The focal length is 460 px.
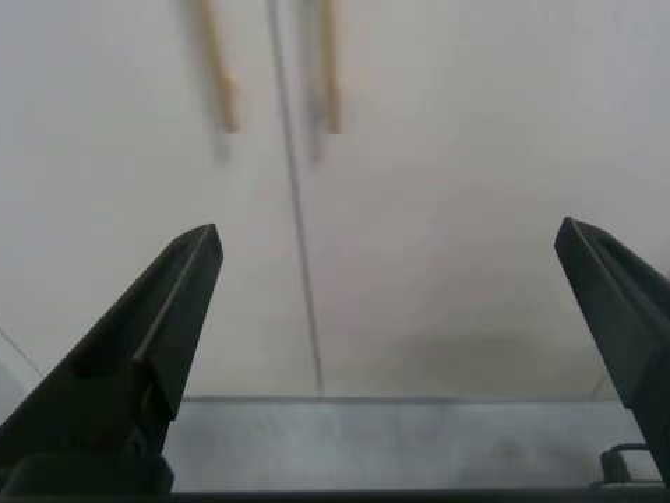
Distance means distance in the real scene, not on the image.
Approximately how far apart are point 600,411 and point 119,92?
86.4 centimetres

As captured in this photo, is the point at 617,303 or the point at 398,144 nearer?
the point at 617,303

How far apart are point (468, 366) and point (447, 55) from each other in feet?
1.470

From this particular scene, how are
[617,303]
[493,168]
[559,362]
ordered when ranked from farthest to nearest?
[559,362] → [493,168] → [617,303]

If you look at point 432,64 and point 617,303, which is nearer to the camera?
point 617,303

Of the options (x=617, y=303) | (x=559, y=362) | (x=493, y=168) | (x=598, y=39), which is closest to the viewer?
(x=617, y=303)

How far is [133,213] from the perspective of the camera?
44.7 cm

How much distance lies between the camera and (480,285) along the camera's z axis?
50.8 cm

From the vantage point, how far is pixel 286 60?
339 mm

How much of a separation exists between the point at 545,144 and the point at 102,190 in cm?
40.0

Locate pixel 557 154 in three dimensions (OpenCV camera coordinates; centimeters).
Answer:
(19.5, -8.5, 38.4)

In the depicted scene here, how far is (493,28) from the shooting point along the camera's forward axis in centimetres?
31.5

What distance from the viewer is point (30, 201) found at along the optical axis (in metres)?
0.440

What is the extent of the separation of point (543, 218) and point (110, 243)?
1.443 feet

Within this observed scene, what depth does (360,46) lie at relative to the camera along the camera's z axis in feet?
1.079

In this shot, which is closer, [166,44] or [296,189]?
[166,44]

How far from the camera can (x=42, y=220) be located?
1.494 feet

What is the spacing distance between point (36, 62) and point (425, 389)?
0.607m

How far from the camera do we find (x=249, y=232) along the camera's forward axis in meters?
0.462

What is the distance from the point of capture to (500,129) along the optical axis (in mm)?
370

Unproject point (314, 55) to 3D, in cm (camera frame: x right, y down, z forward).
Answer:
(-1.4, -14.4, 33.4)

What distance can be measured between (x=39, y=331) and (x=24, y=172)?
0.868 ft

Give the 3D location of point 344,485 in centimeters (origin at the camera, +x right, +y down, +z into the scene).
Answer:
(1.6, 37.9, 72.5)
